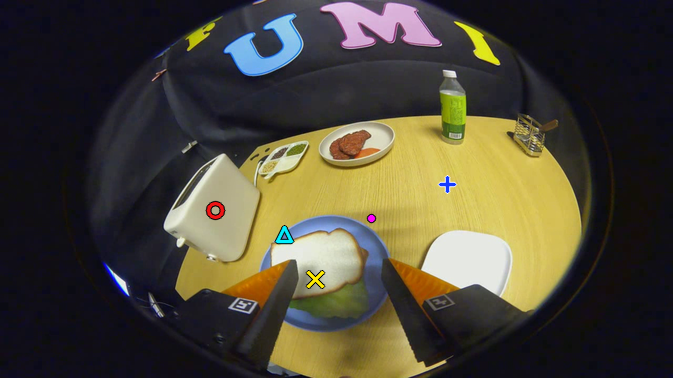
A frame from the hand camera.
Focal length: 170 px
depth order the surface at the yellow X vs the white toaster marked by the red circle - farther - The white toaster marked by the red circle
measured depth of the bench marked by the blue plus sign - 10.9 inches
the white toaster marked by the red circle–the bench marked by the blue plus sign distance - 16.6 inches
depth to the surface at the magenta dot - 11.1 inches
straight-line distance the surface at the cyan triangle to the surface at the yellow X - 4.1 inches
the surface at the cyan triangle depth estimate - 10.5 inches
